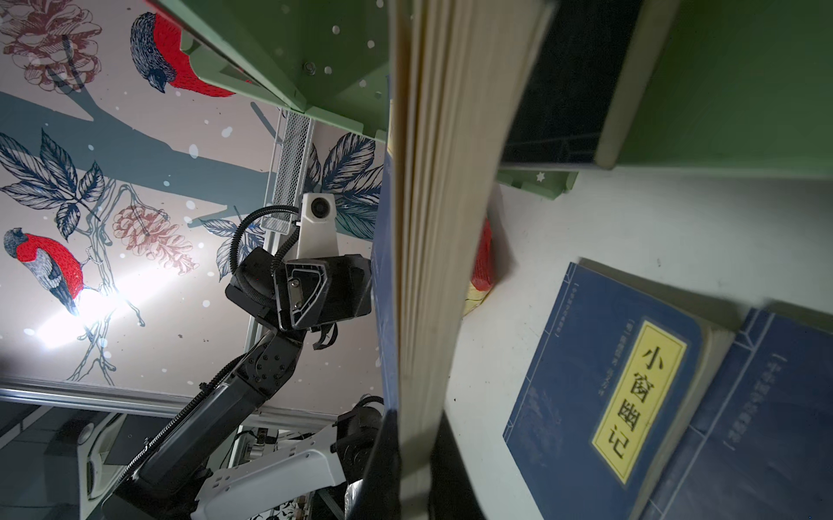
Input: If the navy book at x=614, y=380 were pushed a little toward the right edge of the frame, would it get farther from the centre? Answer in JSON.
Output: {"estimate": "yes"}
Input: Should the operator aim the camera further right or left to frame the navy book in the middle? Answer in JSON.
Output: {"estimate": "right"}
